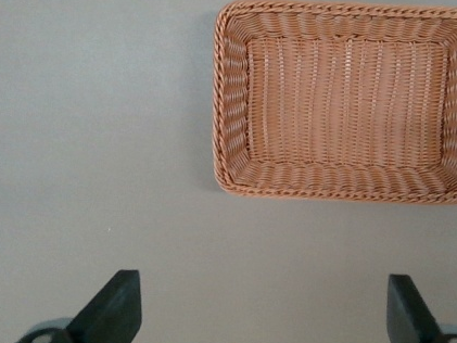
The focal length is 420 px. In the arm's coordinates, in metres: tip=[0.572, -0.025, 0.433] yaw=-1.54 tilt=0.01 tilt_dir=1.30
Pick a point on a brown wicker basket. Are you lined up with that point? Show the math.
Brown wicker basket: at (354, 101)
Going straight down, the gripper lands at: (288, 156)
Gap right in the picture ≈ 0.093 m
Gap up in the picture ≈ 0.075 m
Picture right, in the arm's axes = (cos(yaw), sin(yaw)) = (cos(-1.54), sin(-1.54)) = (0.031, -1.000)
Picture up, in the arm's axes = (-sin(yaw), cos(yaw)) = (1.000, 0.031)
Move = gap right × picture right + gap up × picture up = 0.093 × (0.031, -1.000) + 0.075 × (1.000, 0.031) = (0.078, -0.091) m
Goal = tip + move = (0.572, -0.025) + (0.078, -0.091) = (0.650, -0.116) m
Length of the move = √(0.078² + (-0.091)²) = 0.120 m
Lined up (within 0.02 m)? 0.120 ≥ 0.02, so no
